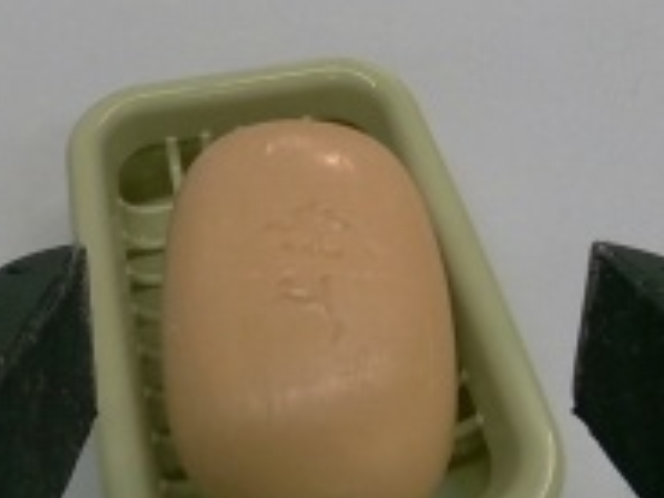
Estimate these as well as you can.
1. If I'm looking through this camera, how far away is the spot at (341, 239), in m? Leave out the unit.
0.152
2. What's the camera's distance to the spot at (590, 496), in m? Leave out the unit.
0.177
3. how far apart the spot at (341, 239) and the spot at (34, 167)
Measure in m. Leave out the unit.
0.105
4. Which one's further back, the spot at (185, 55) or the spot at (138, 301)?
spot at (185, 55)
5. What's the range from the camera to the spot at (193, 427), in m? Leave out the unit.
0.138
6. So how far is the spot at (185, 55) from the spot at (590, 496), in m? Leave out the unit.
0.164
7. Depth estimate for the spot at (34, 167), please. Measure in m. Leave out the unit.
0.210
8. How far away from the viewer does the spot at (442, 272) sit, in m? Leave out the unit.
0.164
